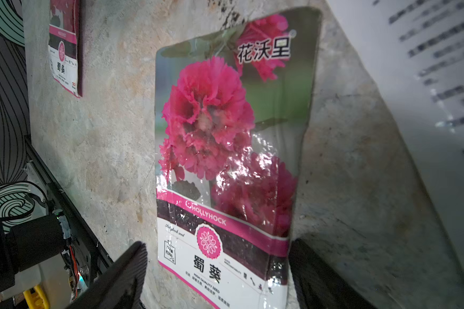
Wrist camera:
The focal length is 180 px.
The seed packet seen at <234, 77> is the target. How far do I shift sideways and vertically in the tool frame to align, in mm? right 11 millimetres, up 76 millimetres
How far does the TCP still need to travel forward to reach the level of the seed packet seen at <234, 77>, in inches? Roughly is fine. 2 inches
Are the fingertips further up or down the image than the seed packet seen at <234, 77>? down
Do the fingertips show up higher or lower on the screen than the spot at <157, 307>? higher
